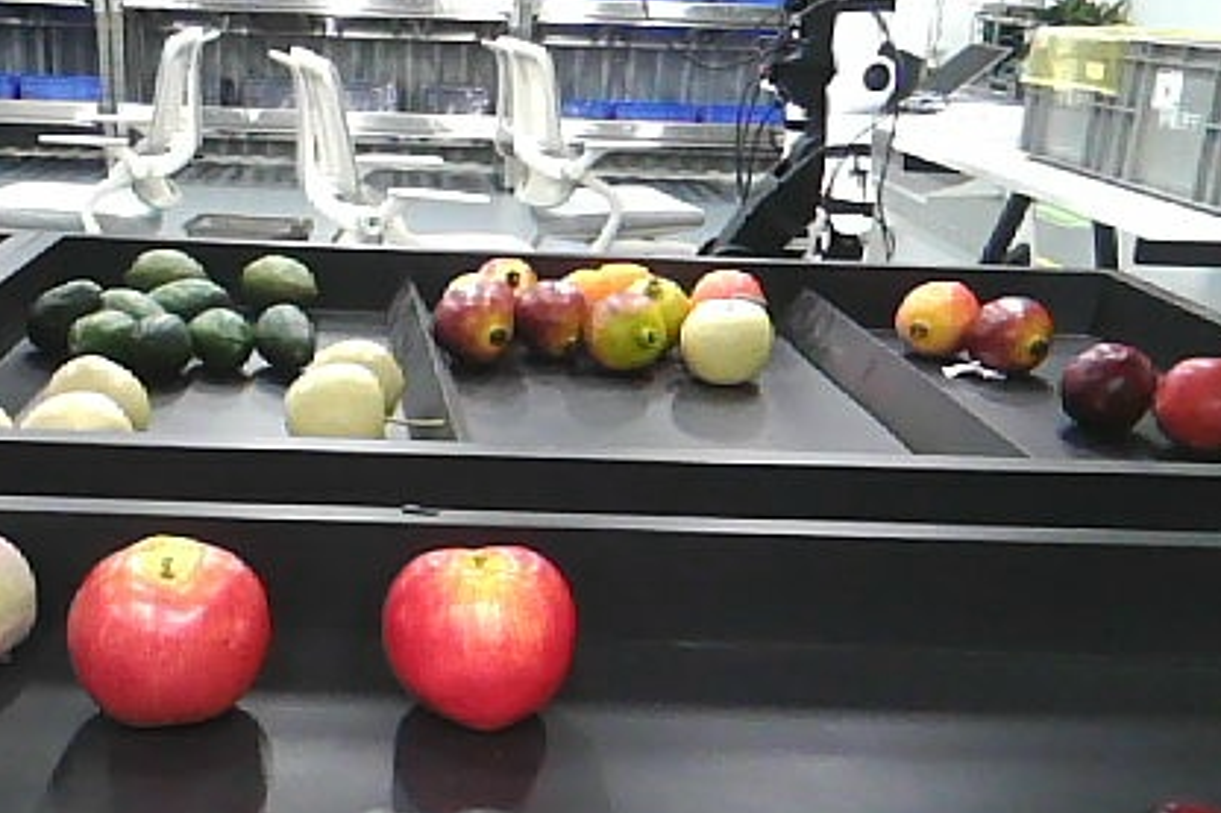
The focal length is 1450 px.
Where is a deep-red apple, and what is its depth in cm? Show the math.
Position in the image: (479, 617)
Edge pixels: (383, 638), (573, 638)
Apparent span = 573 - 383 = 190 px
Actual span: about 9.6 cm
Depth = focal length * actual span / apparent span = 1450 * 9.6 / 190 = 73.3 cm
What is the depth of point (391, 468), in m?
0.919
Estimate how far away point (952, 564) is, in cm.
82.3
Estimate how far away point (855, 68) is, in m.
2.145
